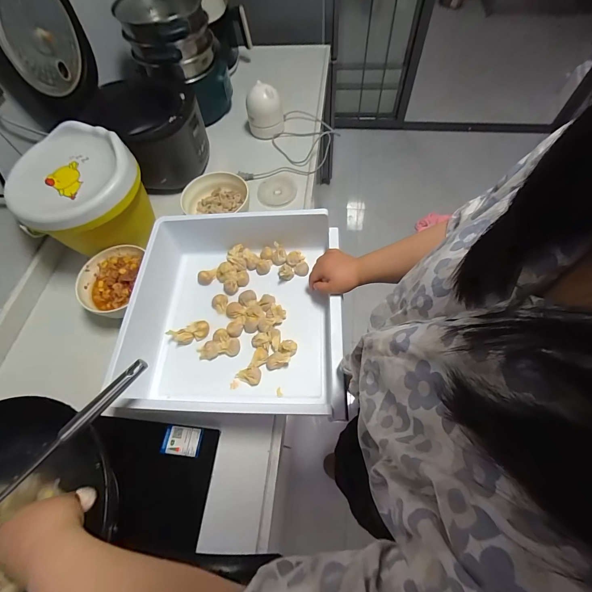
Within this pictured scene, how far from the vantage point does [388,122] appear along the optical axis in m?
2.11

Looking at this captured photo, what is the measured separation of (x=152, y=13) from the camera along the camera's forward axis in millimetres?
728

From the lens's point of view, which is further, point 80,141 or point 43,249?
point 43,249

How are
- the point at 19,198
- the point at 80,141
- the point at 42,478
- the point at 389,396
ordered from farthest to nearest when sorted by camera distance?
the point at 80,141
the point at 19,198
the point at 42,478
the point at 389,396

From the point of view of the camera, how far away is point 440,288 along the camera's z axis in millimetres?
277

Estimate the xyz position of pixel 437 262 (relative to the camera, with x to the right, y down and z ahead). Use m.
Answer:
(0.136, -0.032, 0.292)

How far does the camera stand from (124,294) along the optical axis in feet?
2.00

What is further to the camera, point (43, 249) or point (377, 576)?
point (43, 249)

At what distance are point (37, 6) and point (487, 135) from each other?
227.9 centimetres

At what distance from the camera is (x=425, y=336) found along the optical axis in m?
0.23

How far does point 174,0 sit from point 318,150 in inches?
20.12

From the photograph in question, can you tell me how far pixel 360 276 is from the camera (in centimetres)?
54.1

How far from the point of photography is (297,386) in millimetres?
550

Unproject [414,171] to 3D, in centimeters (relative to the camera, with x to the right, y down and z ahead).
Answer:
(77.9, -81.8, 199.6)

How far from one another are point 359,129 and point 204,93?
143.9 centimetres

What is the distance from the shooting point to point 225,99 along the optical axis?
947mm

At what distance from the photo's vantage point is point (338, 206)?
193.6 centimetres

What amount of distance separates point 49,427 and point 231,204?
1.797ft

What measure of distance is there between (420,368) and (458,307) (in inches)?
2.65

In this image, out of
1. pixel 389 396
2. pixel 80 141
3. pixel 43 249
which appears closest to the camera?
pixel 389 396

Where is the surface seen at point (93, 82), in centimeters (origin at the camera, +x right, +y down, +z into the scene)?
(-49.2, -52.0, 74.3)

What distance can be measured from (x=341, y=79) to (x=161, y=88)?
1419mm

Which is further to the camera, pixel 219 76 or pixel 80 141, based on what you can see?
pixel 219 76
